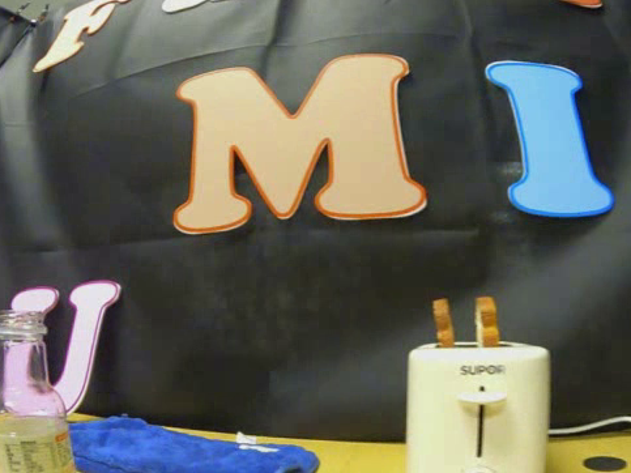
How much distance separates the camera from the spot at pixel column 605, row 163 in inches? 22.1
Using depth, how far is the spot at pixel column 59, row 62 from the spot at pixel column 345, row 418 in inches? 47.3
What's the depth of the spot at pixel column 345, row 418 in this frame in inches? 23.5
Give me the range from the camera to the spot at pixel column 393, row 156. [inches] 24.7
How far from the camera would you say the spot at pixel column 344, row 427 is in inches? 23.4
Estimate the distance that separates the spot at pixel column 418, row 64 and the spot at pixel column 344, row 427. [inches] 27.4
